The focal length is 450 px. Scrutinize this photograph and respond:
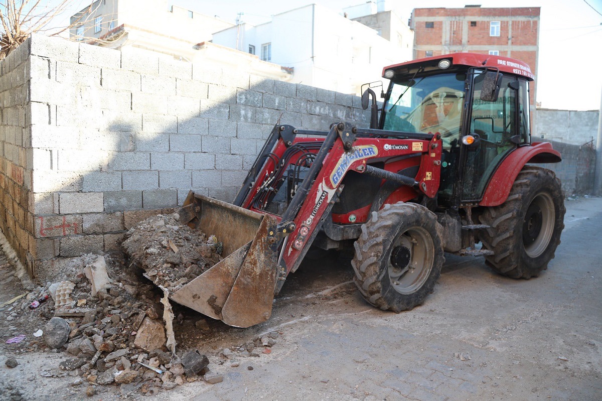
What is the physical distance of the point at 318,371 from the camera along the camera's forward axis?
129 inches

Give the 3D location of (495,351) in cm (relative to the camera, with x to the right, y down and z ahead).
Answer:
(159, 123, 366)

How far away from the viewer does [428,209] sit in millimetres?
5172

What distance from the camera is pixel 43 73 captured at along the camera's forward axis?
4.44 metres

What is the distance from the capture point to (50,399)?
2857mm

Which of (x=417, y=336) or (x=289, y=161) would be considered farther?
(x=289, y=161)

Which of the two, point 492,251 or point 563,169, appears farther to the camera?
point 563,169

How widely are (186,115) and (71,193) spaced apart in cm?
161

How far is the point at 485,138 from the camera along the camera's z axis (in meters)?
5.35

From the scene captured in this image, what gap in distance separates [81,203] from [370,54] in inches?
1068

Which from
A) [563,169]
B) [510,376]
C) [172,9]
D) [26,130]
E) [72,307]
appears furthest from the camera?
[172,9]

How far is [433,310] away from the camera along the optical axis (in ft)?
14.9

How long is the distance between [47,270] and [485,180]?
16.3 ft

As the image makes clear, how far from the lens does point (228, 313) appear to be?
347 centimetres

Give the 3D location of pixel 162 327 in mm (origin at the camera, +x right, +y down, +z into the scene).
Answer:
(-1073, 982, 3477)

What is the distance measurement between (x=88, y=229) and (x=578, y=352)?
188 inches

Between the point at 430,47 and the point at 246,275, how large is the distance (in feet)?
135

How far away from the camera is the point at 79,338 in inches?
141

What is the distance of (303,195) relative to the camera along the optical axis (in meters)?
3.98

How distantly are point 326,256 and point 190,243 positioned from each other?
247cm

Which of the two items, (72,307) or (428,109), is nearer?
(72,307)

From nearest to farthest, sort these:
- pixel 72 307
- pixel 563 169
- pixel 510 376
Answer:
pixel 510 376 < pixel 72 307 < pixel 563 169

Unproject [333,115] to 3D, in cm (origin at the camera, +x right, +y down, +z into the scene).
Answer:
(53, -137, 727)
